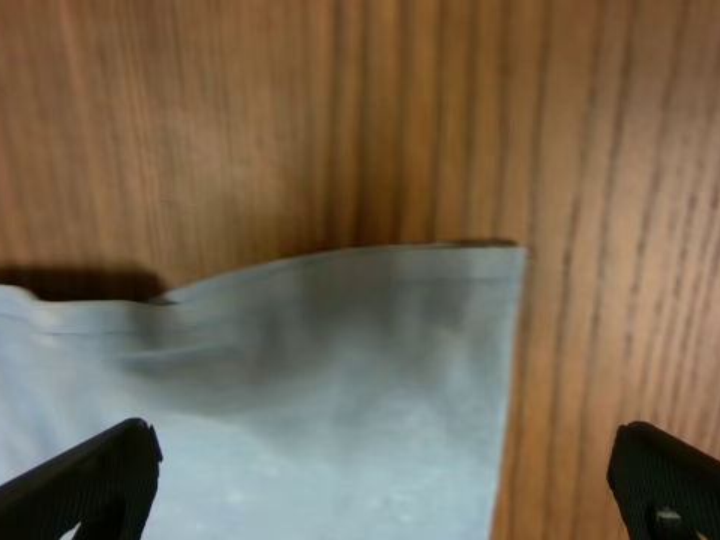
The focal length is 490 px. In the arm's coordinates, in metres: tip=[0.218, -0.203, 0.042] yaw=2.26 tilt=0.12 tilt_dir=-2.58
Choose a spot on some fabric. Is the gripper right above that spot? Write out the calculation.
Fabric: at (309, 369)
Spot straight below the gripper: (382, 335)
Gap right in the image ≈ -0.021 m
Gap up in the image ≈ -0.011 m
Image right, in the arm's axes = (cos(yaw), sin(yaw)) = (cos(2.26), sin(2.26)) = (-0.636, 0.772)
Image up, in the arm's axes = (-sin(yaw), cos(yaw)) = (-0.772, -0.636)
Move = gap right · image right + gap up · image up = -0.021 · (-0.636, 0.772) + (-0.011) · (-0.772, -0.636) = (0.022, -0.009) m
Goal = tip + move = (0.218, -0.203) + (0.022, -0.009) = (0.240, -0.212) m
Length of the move = √(0.022² + (-0.009)²) = 0.024 m
Lined up (within 0.02 m)? 0.024 ≥ 0.02, so no
